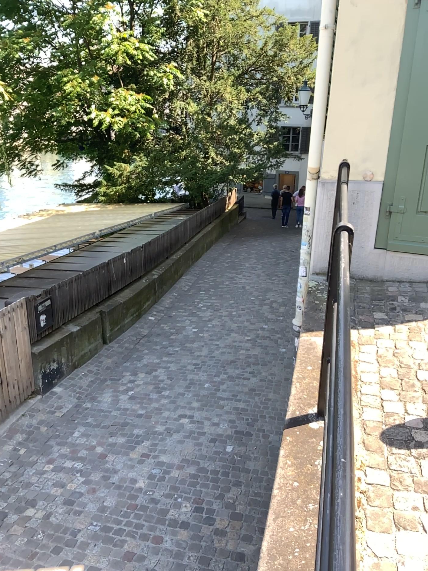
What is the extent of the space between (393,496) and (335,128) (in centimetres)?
271

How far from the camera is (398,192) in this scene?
365cm

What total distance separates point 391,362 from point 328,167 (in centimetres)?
172

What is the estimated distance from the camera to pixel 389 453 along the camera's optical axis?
6.91 feet

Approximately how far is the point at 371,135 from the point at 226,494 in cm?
317

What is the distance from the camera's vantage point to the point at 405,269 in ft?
12.4

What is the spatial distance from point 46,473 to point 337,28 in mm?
4446

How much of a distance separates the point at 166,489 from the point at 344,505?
3.93m

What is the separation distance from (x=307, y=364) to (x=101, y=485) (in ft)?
8.90

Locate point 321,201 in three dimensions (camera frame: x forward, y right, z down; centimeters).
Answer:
(399, 88, -69)

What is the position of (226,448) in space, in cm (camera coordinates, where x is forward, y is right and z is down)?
(485, 12, 163)

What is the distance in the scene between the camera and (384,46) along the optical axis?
343cm

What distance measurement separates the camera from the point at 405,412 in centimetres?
236

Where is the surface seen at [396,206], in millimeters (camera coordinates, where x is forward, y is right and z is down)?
(3690, 1388, -606)

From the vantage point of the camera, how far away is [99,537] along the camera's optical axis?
374cm

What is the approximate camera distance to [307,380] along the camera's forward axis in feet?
8.02

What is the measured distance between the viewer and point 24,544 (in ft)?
12.0

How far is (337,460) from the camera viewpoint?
0.83 metres
